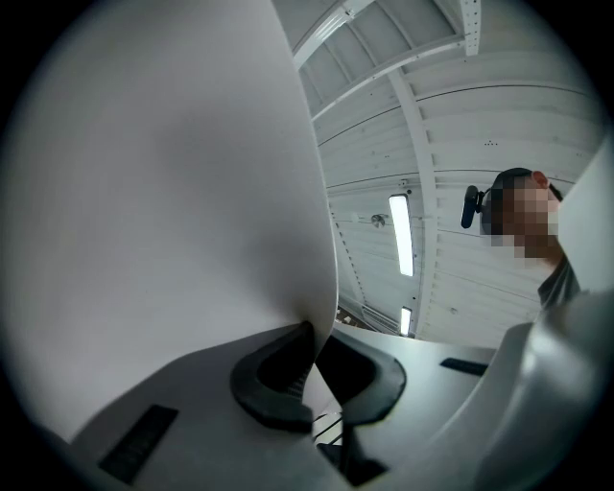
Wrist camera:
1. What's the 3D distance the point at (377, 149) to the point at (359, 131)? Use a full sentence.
The estimated distance from the point at (359, 131) to the point at (377, 149) is 1.0 ft.
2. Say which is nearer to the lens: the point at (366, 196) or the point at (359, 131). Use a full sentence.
Out of the point at (366, 196) and the point at (359, 131), closest to the camera is the point at (359, 131).
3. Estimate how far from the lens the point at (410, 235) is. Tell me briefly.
The point at (410, 235) is at a depth of 4.7 ft.
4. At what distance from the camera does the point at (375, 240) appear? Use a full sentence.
The range from the camera to the point at (375, 240) is 7.6 ft.
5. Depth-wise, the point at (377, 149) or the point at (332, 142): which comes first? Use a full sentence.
Of the point at (377, 149) and the point at (332, 142), the camera is closer to the point at (377, 149).
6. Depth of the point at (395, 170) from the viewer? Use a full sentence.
From where the picture was taken, the point at (395, 170) is about 4.7 ft away.
